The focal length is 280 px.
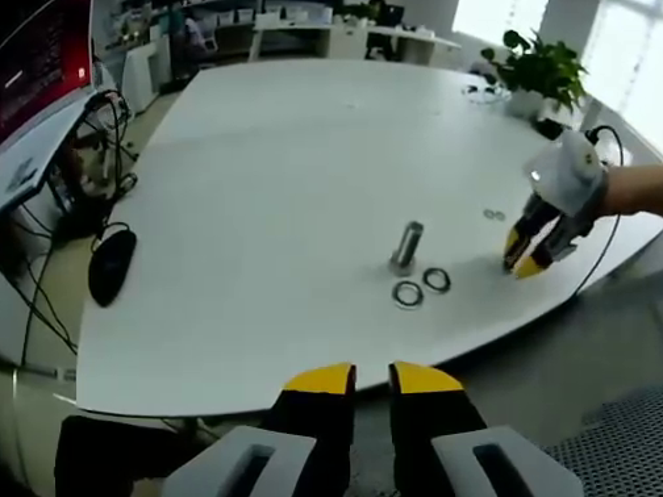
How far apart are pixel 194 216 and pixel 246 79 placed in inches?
26.13

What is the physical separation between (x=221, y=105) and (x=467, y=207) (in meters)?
0.640

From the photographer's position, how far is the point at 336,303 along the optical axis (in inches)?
11.59

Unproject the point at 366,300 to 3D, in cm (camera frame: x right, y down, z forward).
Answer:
(3.7, 5.7, 29.8)

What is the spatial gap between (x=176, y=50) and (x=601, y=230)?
443.5cm

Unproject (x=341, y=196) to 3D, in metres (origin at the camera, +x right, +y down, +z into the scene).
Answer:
(0.014, -0.076, 0.404)

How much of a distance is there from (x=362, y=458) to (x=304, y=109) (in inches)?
26.24

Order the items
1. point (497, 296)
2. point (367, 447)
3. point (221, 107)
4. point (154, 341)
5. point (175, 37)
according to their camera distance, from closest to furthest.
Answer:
point (367, 447) → point (154, 341) → point (497, 296) → point (221, 107) → point (175, 37)

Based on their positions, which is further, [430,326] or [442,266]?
[442,266]

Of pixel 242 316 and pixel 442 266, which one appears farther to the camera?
pixel 442 266

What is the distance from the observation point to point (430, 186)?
0.435 m

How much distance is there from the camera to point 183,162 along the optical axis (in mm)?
455

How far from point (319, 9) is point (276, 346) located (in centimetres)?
340.1

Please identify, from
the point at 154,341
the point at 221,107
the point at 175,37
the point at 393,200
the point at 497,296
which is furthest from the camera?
the point at 175,37

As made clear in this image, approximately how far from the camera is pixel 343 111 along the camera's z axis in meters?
0.610

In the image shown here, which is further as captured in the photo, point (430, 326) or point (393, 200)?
point (393, 200)

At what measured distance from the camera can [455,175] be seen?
0.462 metres

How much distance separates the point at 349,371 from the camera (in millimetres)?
105

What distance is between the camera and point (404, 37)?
2615mm

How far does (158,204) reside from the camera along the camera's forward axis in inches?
15.06

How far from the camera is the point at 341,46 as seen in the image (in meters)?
2.347

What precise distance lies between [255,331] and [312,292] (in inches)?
2.97

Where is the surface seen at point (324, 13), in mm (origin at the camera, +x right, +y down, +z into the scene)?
(-181, -2596, 2287)
